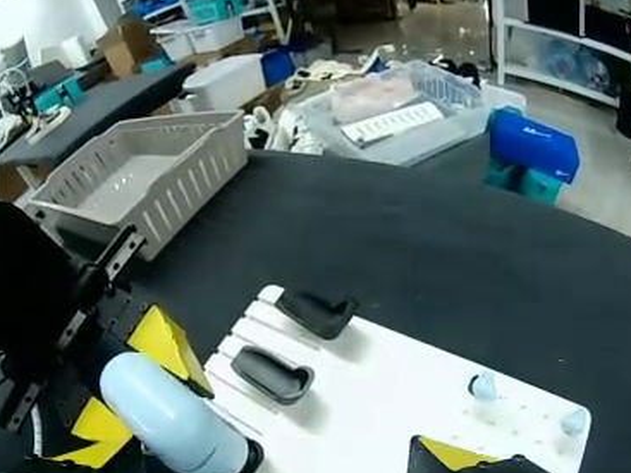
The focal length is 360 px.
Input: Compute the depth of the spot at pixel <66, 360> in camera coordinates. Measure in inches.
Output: about 5 in
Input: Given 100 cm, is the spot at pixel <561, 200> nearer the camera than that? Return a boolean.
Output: false
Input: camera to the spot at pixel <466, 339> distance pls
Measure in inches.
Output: about 10 in
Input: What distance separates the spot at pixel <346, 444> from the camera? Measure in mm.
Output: about 211 mm
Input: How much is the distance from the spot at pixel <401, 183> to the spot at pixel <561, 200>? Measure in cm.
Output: about 154 cm
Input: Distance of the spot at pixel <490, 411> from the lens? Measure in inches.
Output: about 8 in
